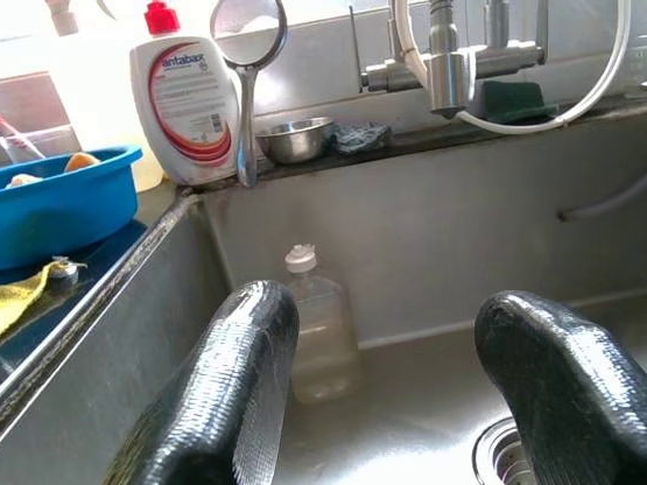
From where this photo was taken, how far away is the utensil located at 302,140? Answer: Around 46.9 cm
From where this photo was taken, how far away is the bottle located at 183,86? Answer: Around 43.5 cm
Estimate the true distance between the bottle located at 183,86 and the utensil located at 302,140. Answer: Around 12.1 cm
